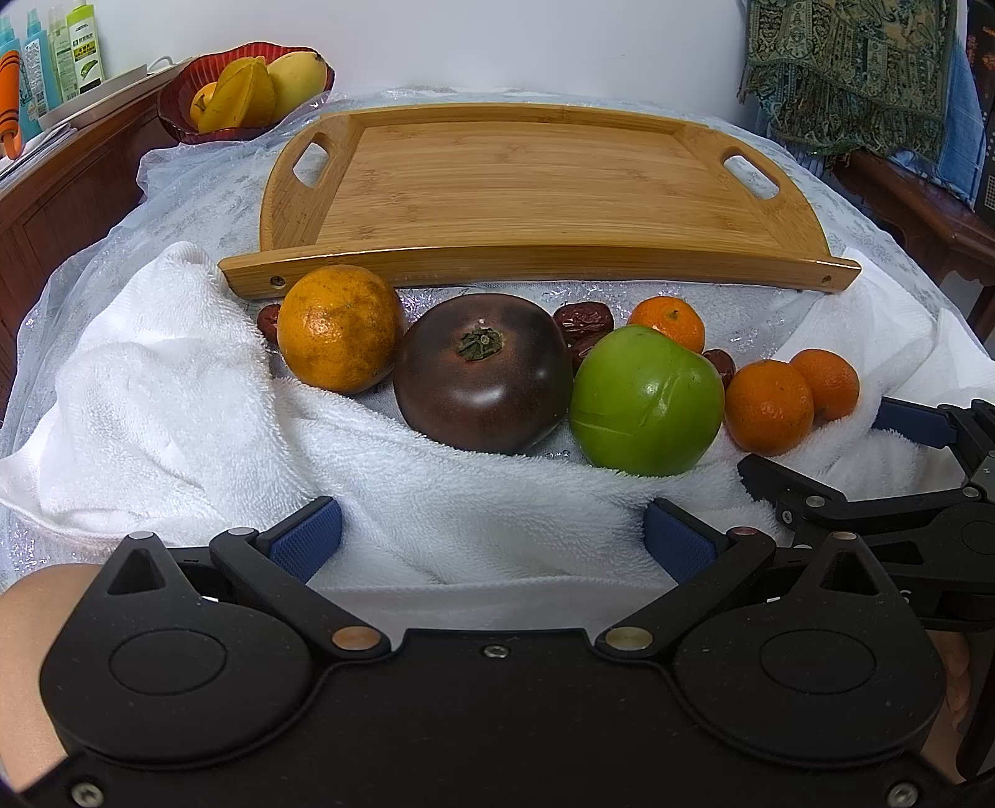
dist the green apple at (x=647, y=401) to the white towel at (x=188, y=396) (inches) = 6.2
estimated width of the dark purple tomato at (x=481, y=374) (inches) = 2.5
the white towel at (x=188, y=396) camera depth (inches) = 5.4
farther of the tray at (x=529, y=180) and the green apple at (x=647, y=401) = tray
